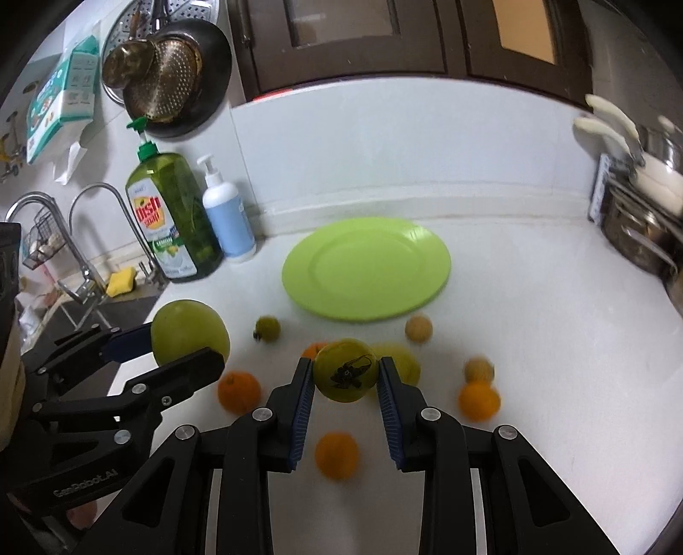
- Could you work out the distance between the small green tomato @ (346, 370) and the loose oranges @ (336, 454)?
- 3.8 in
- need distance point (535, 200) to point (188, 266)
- 25.7 in
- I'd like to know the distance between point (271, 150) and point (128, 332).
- 14.6 in
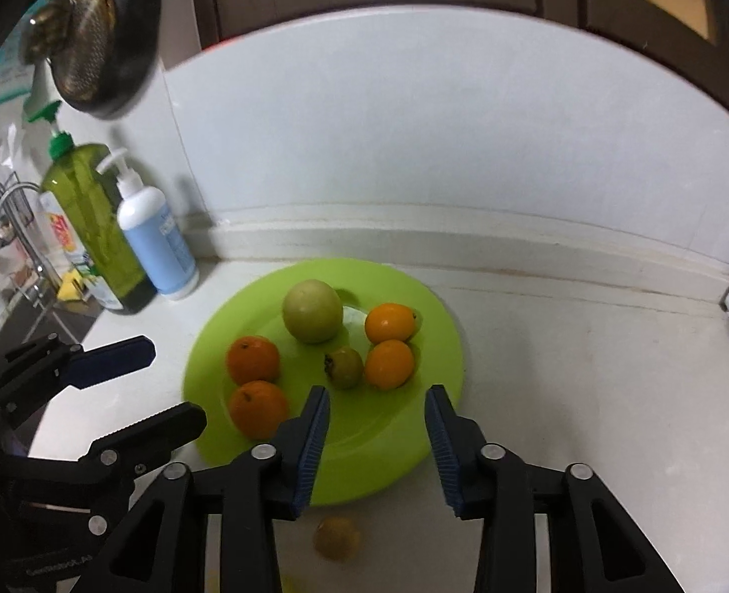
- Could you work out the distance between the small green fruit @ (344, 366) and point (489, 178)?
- 8.0 in
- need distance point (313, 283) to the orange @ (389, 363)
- 3.4 in
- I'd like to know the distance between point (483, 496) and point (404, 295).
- 8.1 in
